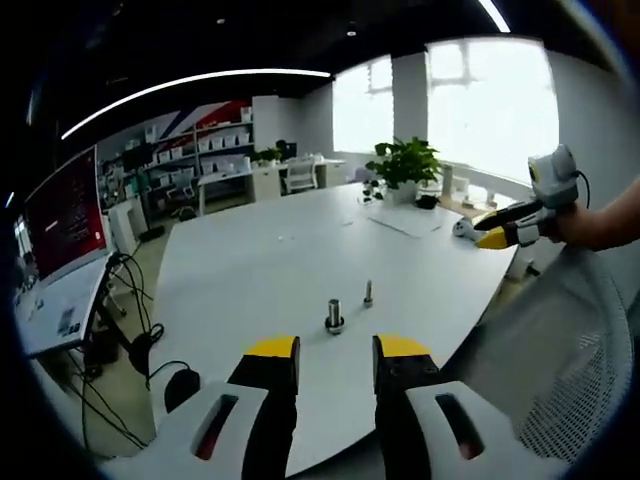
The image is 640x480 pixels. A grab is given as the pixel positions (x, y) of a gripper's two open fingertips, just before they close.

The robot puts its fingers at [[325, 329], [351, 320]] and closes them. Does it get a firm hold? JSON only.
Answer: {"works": false, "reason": "misses"}

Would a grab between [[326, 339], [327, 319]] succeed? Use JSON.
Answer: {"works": false, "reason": "finger_hits_object"}

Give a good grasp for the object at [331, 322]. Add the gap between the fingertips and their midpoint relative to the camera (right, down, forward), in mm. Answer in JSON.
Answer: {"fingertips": [[321, 317], [347, 312]], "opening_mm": 47, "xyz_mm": [7, 127, 352]}

